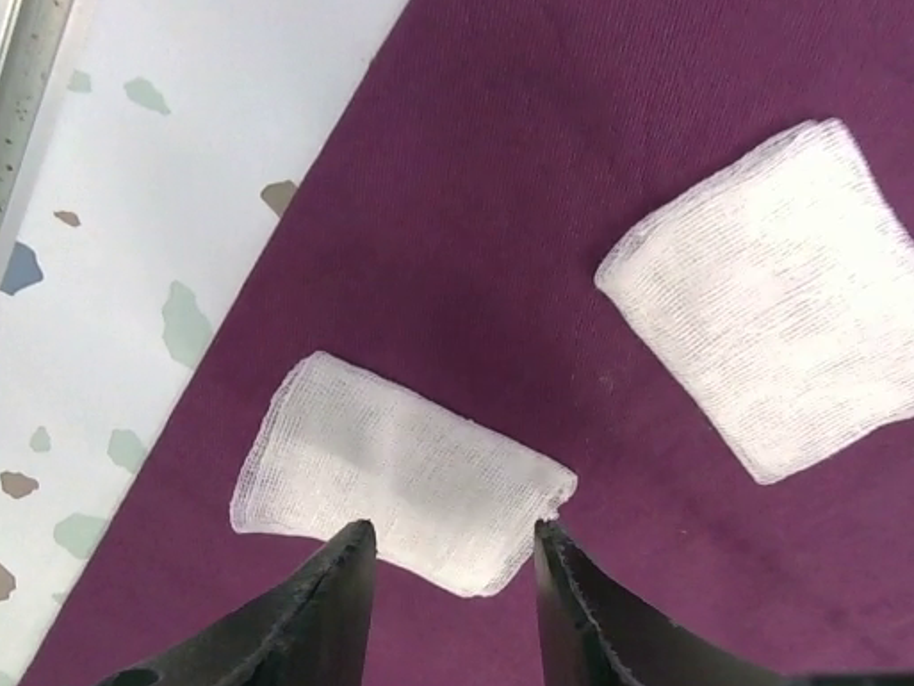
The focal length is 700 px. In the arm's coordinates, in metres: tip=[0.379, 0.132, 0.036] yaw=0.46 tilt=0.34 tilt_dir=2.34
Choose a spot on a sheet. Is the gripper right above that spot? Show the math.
Sheet: at (661, 127)
Where the gripper would land: (466, 484)
Offset right in the picture: about 0.035 m
Offset up in the picture: about 0.079 m
Picture right, in the arm's axes = (cos(yaw), sin(yaw)) = (cos(0.46), sin(0.46)) = (0.896, 0.444)
Picture up, in the arm's axes = (-sin(yaw), cos(yaw)) = (-0.444, 0.896)
Move = offset right * picture right + offset up * picture up = 0.035 * (0.896, 0.444) + 0.079 * (-0.444, 0.896) = (-0.004, 0.086) m
Target = tip + move = (0.379, 0.132) + (-0.004, 0.086) = (0.375, 0.218) m
Distance to move = sqrt((-0.004)^2 + 0.086^2) = 0.086 m
Lined up (within 0.02 m)? 0.086 >= 0.02, so no
